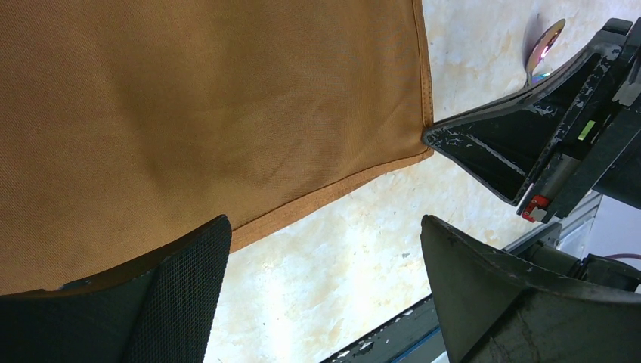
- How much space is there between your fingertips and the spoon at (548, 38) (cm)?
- 33.7 cm
